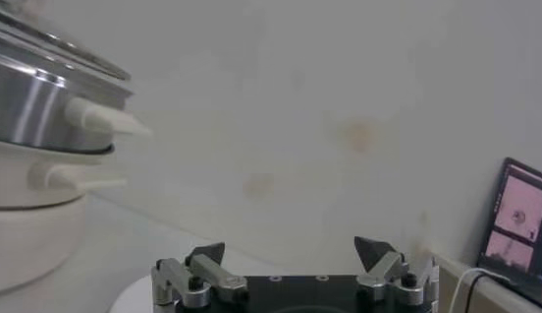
Input: How much farther into the scene does point (266, 156) lie than point (3, 146) in centimeters?
Output: 42.8 cm
